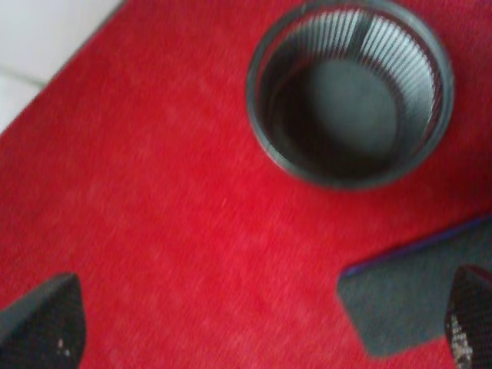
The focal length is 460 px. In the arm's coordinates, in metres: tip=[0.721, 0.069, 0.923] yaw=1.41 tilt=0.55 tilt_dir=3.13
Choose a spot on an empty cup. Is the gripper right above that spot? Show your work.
Empty cup: at (350, 92)
Where the gripper would land: (279, 272)
Offset right in the picture ≈ 0.044 m
Offset up in the picture ≈ 0.104 m
Picture right, in the arm's axes = (cos(yaw), sin(yaw)) = (cos(1.41), sin(1.41)) = (0.160, 0.987)
Picture up, in the arm's axes = (-sin(yaw), cos(yaw)) = (-0.987, 0.160)
Move = offset right · picture right + offset up · picture up = 0.044 · (0.160, 0.987) + 0.104 · (-0.987, 0.160) = (-0.096, 0.060) m
Target = tip + move = (0.721, 0.069) + (-0.096, 0.060) = (0.625, 0.129) m
Distance to move = √((-0.096)² + 0.060²) = 0.113 m
Lined up (within 0.02 m)? 0.113 ≥ 0.02, so no
